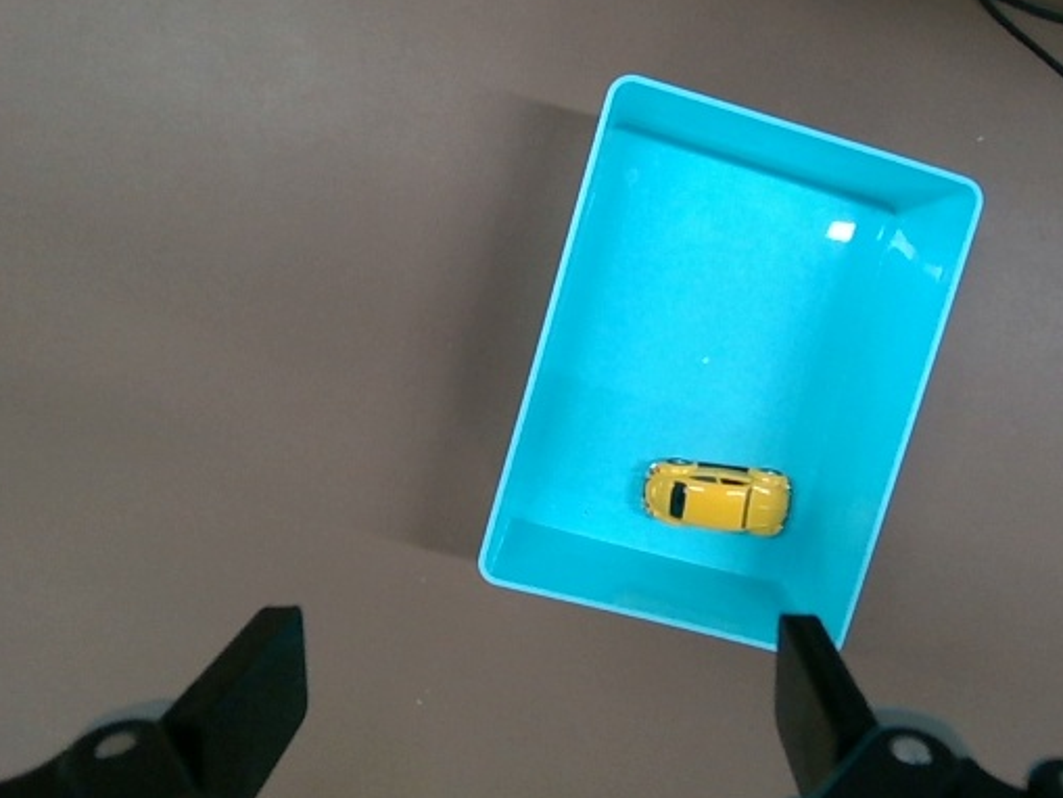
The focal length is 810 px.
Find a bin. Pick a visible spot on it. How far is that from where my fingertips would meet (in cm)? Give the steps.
Where the fingertips would meet: at (547, 632), depth ≈ 16.4 cm
Bin: at (554, 377), depth ≈ 58.7 cm
Forward = object depth - fingertip depth = 58.7 - 16.4 = 42.3 cm
Right of the fingertips ≈ -2.2 cm
Down from the fingertips ≈ -3.1 cm
Total distance = sqrt(forward^2 + right^2 + down^2) = sqrt(42.3^2 + (-2.2)^2 + (-3.1)^2) = 42.5 cm
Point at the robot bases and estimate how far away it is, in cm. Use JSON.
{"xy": [105, 778], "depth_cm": 9.9}
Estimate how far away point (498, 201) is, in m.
0.574
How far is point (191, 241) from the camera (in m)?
0.563
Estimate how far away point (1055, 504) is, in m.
0.625
